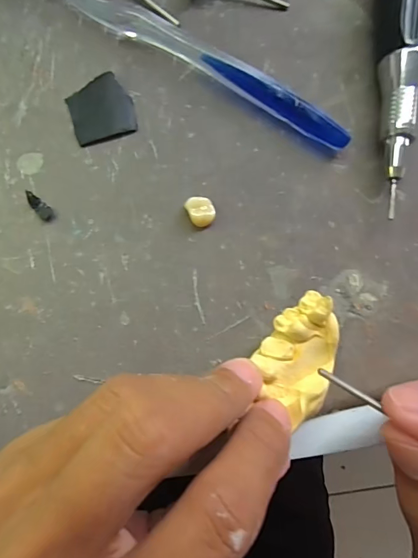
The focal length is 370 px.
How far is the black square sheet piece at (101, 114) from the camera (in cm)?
16.2
